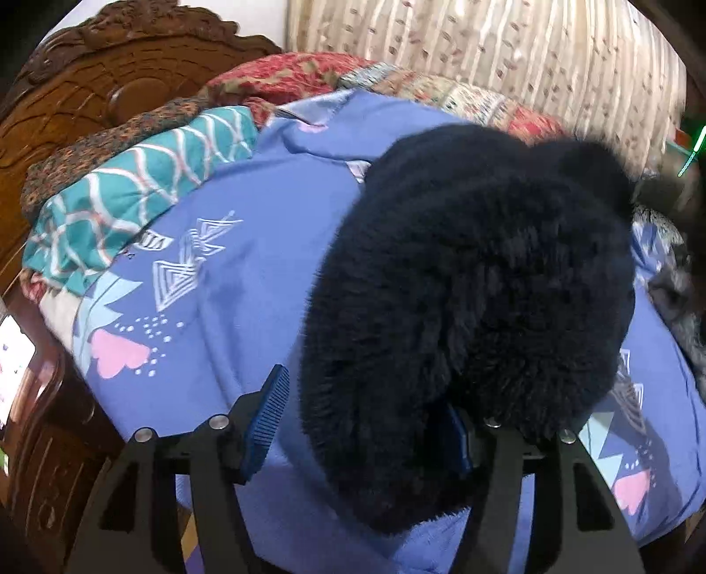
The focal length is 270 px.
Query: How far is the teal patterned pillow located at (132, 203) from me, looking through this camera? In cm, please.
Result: 27.6
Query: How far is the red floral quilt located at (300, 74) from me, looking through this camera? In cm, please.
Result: 53.9
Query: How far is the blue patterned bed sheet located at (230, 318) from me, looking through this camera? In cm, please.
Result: 22.4
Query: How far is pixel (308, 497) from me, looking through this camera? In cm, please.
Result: 13.3
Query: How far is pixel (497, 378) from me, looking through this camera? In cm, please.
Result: 7.3
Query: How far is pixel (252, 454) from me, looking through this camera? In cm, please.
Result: 6.7
